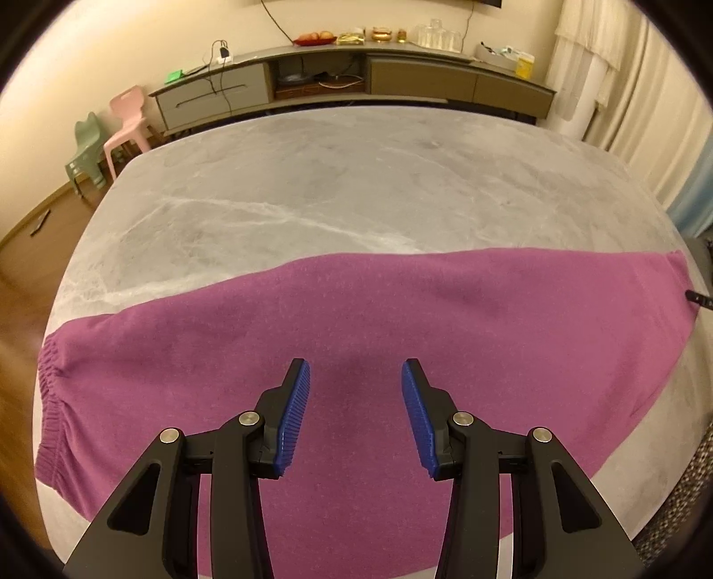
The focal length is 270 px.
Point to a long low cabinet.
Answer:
(357, 76)

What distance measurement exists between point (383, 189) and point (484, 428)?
245 mm

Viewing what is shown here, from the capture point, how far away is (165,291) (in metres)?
0.204

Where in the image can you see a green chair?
(87, 152)

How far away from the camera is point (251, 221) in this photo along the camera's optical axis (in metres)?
0.243

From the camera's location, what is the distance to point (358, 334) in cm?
16.4

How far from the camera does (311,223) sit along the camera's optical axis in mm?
240

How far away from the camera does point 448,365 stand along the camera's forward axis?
155mm

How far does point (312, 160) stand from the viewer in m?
0.293

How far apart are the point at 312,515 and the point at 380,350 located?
0.107 metres

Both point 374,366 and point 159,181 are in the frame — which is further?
point 159,181

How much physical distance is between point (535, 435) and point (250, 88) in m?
1.456

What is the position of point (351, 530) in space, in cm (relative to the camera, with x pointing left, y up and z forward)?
(0.0, -12.9, 10.9)

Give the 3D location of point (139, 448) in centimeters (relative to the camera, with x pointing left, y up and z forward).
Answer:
(14.7, -10.6, 12.4)

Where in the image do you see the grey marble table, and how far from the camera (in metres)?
(312, 178), 0.274 metres

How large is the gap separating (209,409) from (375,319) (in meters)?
0.120

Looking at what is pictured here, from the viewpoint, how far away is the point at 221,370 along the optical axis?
157 mm

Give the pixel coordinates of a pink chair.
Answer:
(129,125)

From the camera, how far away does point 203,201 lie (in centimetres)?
26.3

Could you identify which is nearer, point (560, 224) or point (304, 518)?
point (304, 518)

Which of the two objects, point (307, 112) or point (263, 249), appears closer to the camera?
point (263, 249)

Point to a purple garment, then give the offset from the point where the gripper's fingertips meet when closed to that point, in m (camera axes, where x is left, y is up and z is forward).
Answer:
(357, 312), offset (-0.003, 0.024, 0.040)
